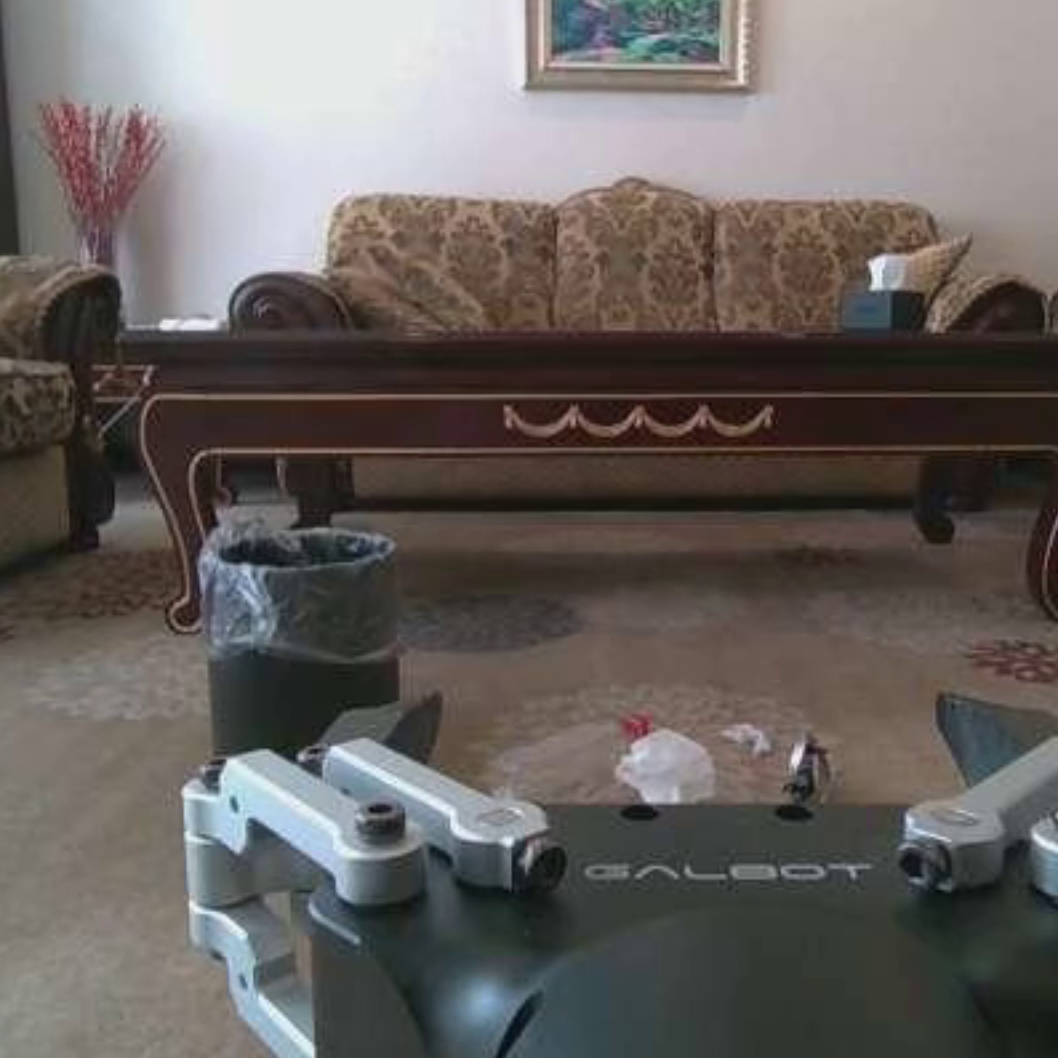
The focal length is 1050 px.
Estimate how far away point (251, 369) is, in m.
1.71
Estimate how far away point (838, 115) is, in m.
3.73
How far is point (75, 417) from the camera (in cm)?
226.7
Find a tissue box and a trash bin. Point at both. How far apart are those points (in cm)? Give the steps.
Tissue box: at (870, 307), depth ~ 207.1 cm
Trash bin: at (299, 606), depth ~ 110.1 cm
Difference across the image ~ 94.0 cm
Depth difference = 207.1 - 110.1 = 97.0 cm
Total distance = sqrt(difference across the image**2 + depth difference**2) = sqrt(94.0**2 + 97.0**2) = 135.1 cm
